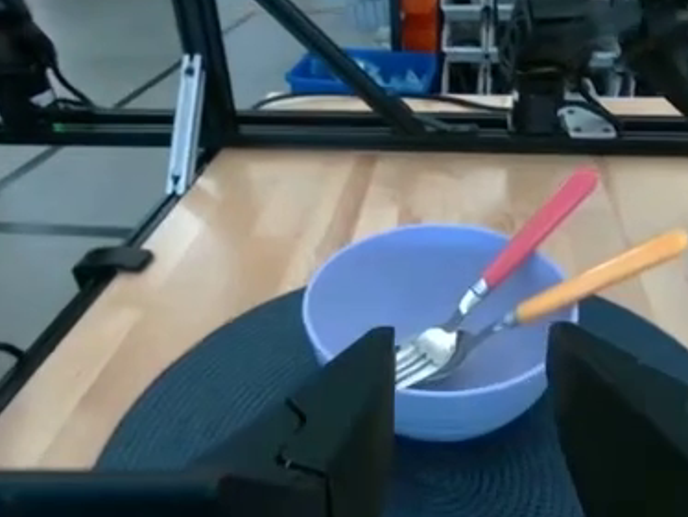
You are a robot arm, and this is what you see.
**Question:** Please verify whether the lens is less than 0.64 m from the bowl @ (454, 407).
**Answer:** yes

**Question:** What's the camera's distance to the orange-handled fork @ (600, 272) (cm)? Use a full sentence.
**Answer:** The orange-handled fork @ (600, 272) is at a depth of 30.1 cm.

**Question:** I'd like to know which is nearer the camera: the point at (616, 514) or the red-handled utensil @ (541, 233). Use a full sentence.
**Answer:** Comparing how far the point at (616, 514) and the red-handled utensil @ (541, 233) are from the camera, the nearer is the point at (616, 514).

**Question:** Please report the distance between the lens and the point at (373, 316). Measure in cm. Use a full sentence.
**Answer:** The point at (373, 316) appears at a camera distance of 38.3 cm.

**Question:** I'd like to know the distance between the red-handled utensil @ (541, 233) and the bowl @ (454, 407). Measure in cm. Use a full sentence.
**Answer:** The 3D distance between the red-handled utensil @ (541, 233) and the bowl @ (454, 407) comes to 12.9 cm.

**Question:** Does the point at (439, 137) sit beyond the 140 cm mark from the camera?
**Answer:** no

